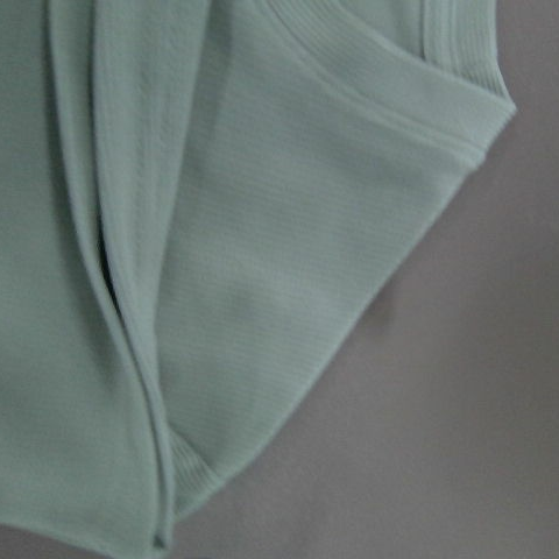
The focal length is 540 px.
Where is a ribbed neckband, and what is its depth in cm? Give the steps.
Position in the image: (425, 99)
Edge pixels: (361, 102), (393, 43)
Apparent span = √((393 − 361)² + (102 − 43)²) = 67 px
Physical span ≈ 2.1 cm
Distance = focal length × physical span / apparent span = 540 × 2.1 / 67 = 16.9 cm
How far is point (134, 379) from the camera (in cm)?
18.4
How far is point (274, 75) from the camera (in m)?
0.172
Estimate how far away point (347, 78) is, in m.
0.177
